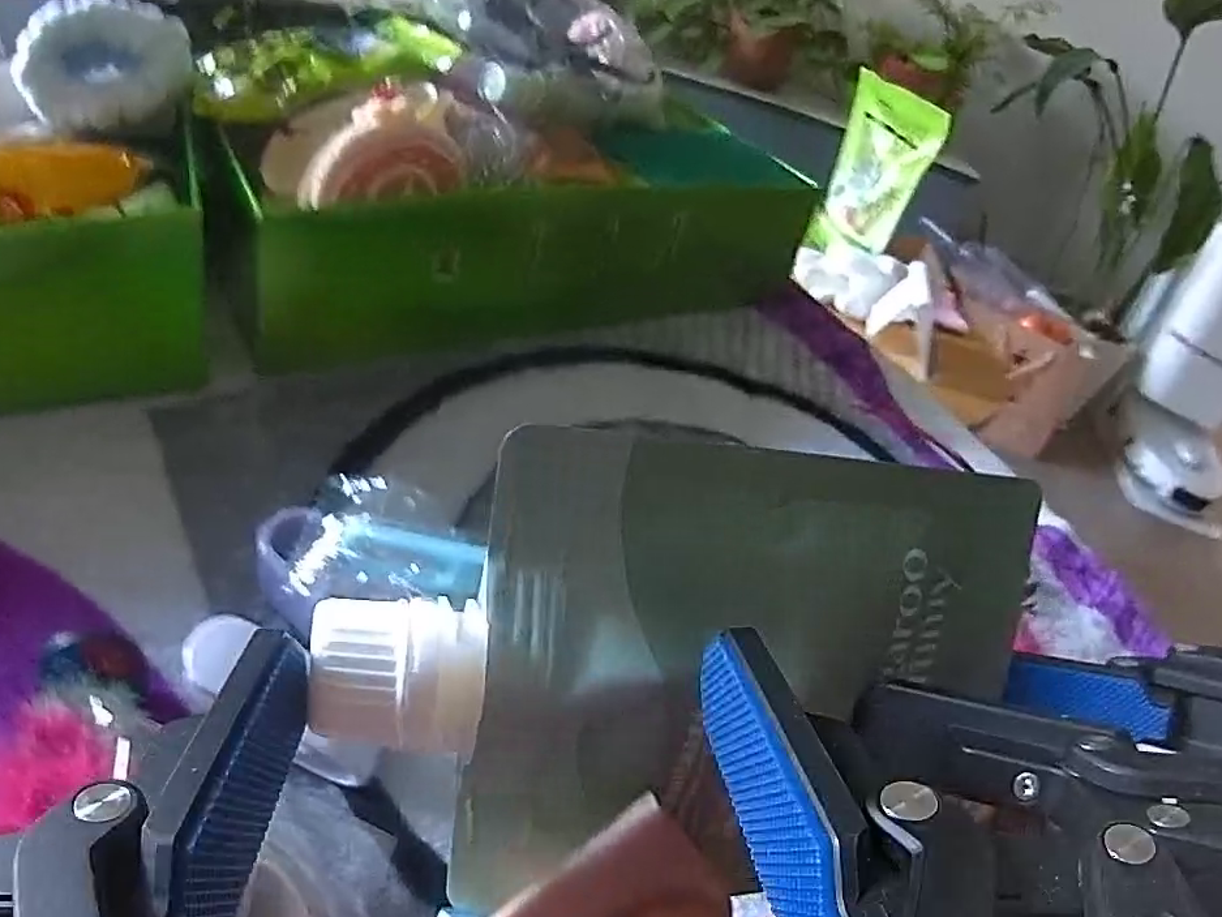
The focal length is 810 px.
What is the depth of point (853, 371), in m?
0.363
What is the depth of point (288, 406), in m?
0.279
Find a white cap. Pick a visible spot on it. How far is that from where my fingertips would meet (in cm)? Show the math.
Where the fingertips would meet: at (506, 644), depth ≈ 13.1 cm
White cap: at (395, 671), depth ≈ 11.6 cm
Forward = object depth - fingertip depth = 11.6 - 13.1 = -1.5 cm
Right of the fingertips ≈ -1.7 cm
Down from the fingertips ≈ 0.1 cm
Straight-line distance = √(forward² + right² + down²) = √((-1.5)² + (-1.7)² + 0.1²) = 2.3 cm
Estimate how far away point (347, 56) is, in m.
0.331
